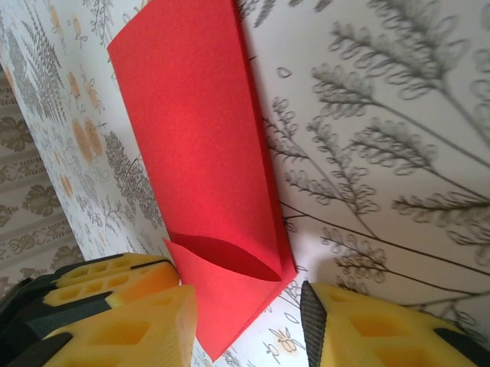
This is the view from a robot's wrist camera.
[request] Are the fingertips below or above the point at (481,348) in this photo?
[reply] above
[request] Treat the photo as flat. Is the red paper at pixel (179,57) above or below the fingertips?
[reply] above
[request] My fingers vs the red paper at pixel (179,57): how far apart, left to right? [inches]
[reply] left 1.0 inches
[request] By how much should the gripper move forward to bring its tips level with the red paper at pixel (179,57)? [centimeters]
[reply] 4.3 centimeters
